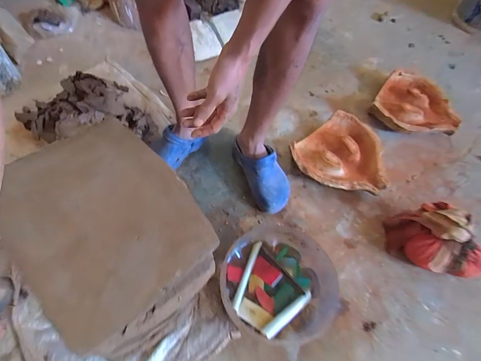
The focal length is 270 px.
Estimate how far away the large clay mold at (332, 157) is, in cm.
85.1
